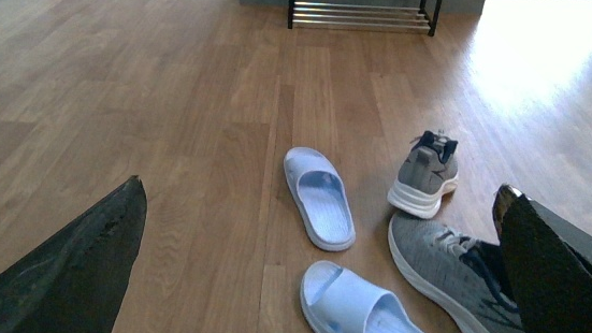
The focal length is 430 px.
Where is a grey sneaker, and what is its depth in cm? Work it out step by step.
Position in the image: (427, 175)
Endpoints: (410, 213), (448, 137)
Size in the image = √((448 − 410)² + (213 − 137)²) = 85 px
True size ≈ 14.8 cm
Distance from the camera = focal length × true size ÷ size in the image = 430 × 14.8 ÷ 85 = 74.9 cm
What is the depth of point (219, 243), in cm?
70.8
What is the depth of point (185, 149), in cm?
90.7
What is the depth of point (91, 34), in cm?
143.6
